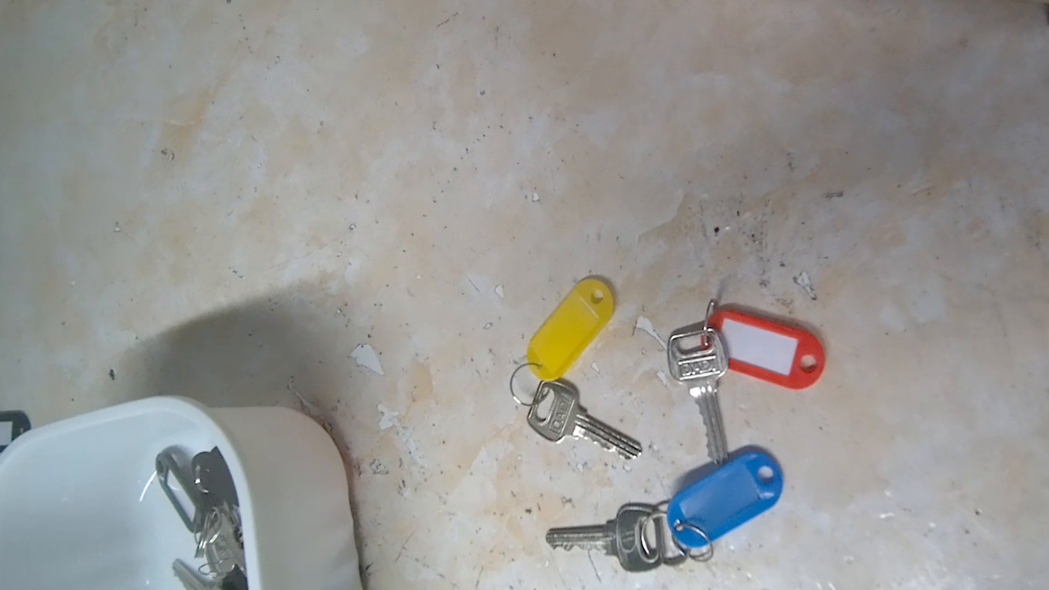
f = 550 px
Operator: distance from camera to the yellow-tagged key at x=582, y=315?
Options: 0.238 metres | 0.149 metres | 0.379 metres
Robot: 0.238 metres
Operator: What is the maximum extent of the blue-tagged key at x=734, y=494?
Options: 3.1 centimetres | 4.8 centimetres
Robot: 4.8 centimetres
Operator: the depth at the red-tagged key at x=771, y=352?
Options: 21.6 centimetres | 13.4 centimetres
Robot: 21.6 centimetres
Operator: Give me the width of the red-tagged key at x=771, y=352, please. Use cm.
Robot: 2.2 centimetres
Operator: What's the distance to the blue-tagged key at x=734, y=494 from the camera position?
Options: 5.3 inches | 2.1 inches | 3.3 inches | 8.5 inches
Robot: 8.5 inches
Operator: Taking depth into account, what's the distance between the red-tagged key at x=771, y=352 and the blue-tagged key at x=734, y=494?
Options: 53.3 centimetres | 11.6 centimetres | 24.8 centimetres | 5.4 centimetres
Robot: 5.4 centimetres
